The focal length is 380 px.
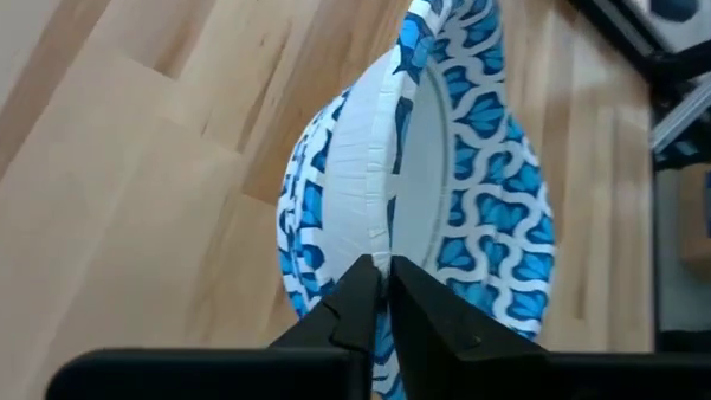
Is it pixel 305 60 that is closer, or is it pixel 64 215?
pixel 64 215

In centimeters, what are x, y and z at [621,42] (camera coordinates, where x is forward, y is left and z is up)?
(50.7, -35.2, 20.9)

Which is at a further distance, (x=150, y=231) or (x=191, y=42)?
(x=191, y=42)

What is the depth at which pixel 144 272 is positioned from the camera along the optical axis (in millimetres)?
181

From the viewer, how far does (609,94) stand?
0.484m

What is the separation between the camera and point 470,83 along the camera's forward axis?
19.1 centimetres

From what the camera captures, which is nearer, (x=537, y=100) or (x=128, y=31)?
(x=128, y=31)

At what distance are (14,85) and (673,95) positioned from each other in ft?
2.315

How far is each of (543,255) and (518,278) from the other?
0.061 feet

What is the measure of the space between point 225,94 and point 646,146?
557 millimetres

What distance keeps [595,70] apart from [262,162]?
45.4 cm

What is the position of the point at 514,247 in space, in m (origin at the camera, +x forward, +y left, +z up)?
(0.205, -0.085, -0.026)

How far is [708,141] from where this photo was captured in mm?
651

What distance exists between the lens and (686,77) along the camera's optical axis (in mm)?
524

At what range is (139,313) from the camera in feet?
0.579

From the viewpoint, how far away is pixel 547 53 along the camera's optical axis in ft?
1.375

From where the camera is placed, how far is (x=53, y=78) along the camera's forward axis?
0.575ft
